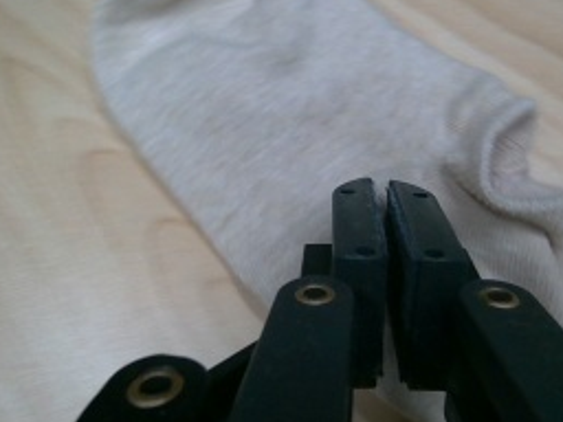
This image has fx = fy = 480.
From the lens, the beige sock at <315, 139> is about 11 centimetres away.
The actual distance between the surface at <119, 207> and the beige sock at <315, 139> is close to 5 centimetres.
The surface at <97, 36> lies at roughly 15 centimetres from the camera.
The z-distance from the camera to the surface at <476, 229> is 9 centimetres.
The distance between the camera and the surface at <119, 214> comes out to 12 centimetres.
